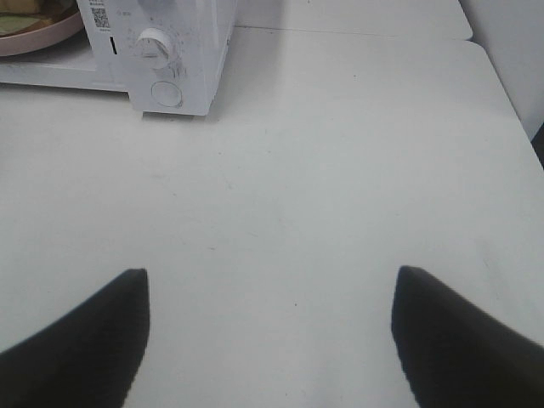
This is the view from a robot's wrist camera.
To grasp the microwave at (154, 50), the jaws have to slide left.
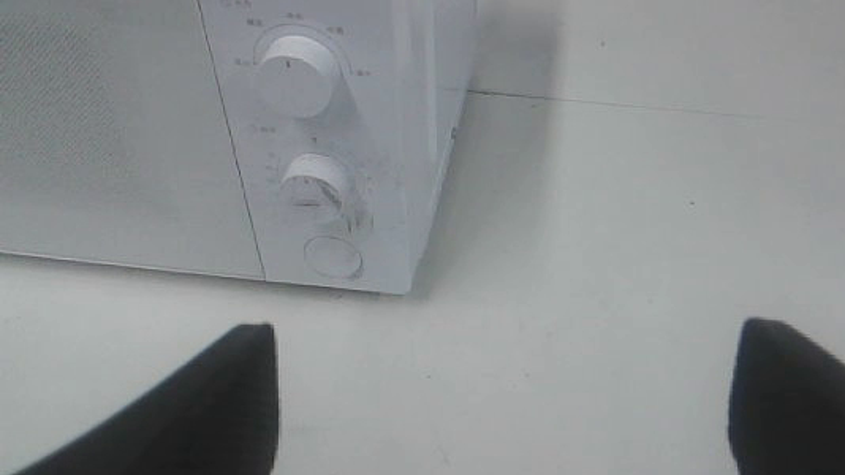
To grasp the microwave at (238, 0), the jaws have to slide left.
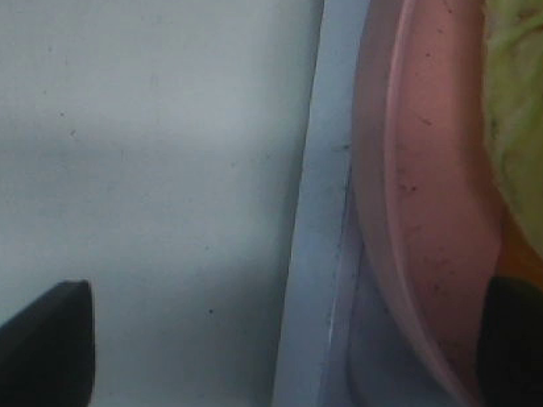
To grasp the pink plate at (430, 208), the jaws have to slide right.
